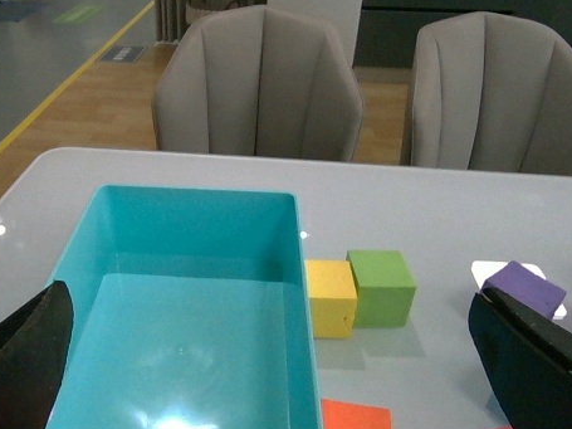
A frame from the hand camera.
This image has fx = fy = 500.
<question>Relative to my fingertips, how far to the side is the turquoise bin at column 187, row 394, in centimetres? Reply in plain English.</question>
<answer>With respect to the gripper tips, the lateral displacement of the turquoise bin at column 187, row 394 is 4.1 cm left.</answer>
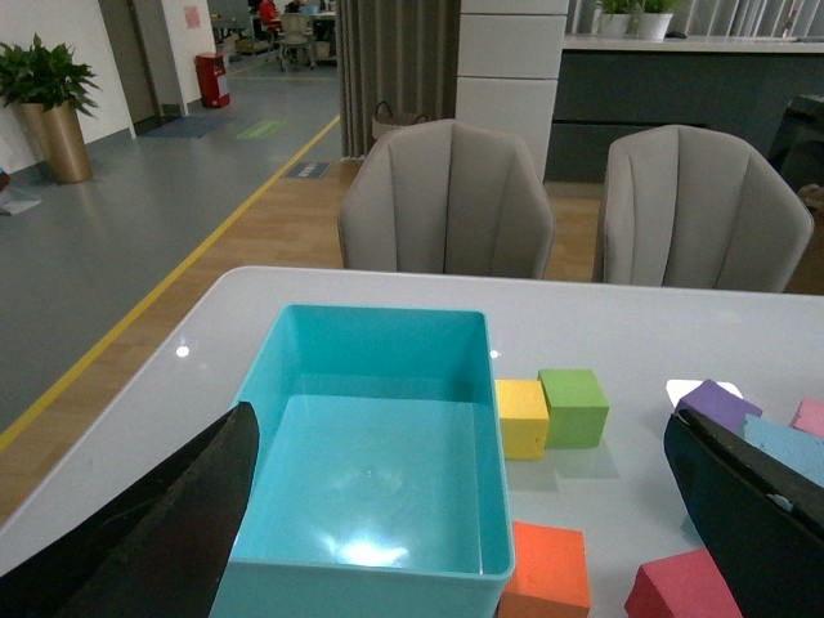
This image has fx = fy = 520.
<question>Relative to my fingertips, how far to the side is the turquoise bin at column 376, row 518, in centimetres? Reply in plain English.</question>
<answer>With respect to the gripper tips, the lateral displacement of the turquoise bin at column 376, row 518 is 4.1 cm left.</answer>
